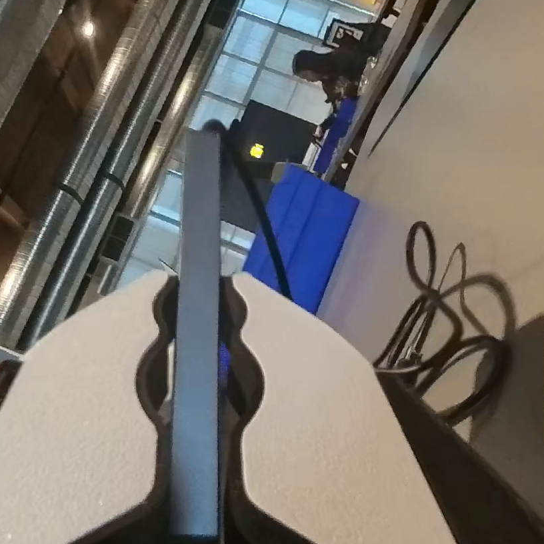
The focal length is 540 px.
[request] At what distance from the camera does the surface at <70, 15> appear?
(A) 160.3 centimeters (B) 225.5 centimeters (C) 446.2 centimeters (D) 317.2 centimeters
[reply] (C) 446.2 centimeters
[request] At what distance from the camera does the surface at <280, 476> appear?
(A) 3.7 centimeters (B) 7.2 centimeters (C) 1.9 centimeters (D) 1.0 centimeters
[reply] (B) 7.2 centimeters
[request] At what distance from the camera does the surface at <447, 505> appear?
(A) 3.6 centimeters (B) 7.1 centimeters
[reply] (B) 7.1 centimeters
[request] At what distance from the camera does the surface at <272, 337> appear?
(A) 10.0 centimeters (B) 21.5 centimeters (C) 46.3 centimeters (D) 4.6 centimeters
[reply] (A) 10.0 centimeters
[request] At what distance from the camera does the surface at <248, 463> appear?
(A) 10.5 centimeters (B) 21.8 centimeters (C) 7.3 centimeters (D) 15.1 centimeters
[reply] (C) 7.3 centimeters
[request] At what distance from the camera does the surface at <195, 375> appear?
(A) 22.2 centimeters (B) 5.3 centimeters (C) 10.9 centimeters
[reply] (C) 10.9 centimeters
